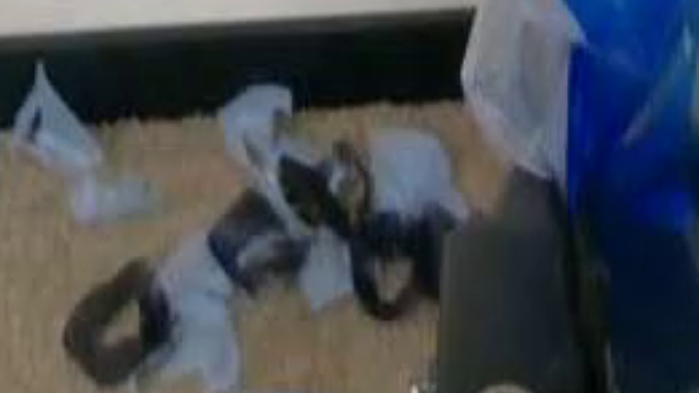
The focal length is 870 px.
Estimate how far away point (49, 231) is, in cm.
48.6
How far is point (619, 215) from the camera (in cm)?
11.9
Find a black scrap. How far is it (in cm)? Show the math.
Pixel: (111, 364)
Edge pixels: (92, 291), (152, 356)
Apparent size = sqrt((152 - 92)^2 + (356 - 291)^2) = 88 px
Actual size: about 4.8 cm
Distance from the camera = focal length * actual size / apparent size = 870 * 4.8 / 88 = 47.5 cm
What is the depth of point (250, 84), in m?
0.53
